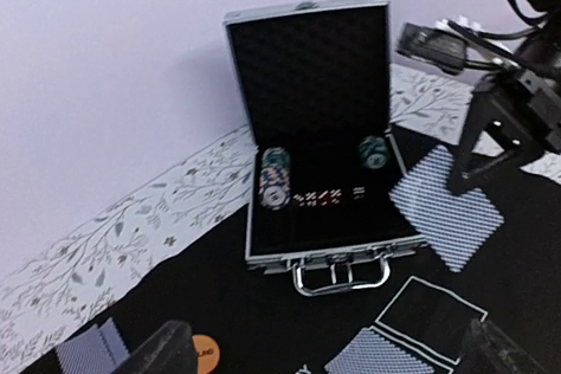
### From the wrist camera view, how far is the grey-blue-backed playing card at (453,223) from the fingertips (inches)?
My estimate: 9.1 inches.

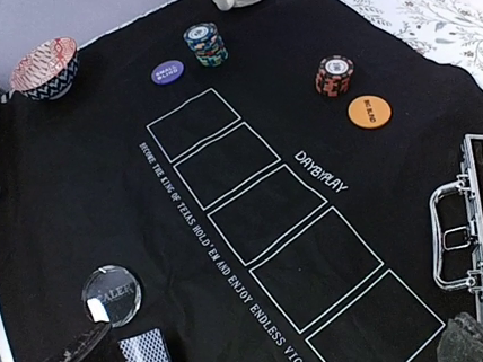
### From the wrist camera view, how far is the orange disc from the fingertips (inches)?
My estimate: 14.1 inches.

